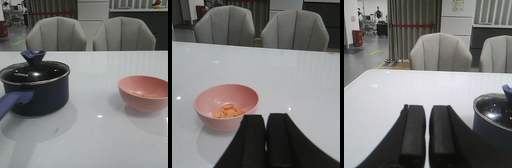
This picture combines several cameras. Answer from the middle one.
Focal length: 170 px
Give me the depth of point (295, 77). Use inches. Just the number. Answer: 23.2
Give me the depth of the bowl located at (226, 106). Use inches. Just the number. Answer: 16.2
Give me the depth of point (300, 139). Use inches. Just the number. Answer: 3.5
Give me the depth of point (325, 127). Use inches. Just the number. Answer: 14.6
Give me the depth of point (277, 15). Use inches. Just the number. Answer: 47.2
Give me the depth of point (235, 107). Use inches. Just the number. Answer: 16.5
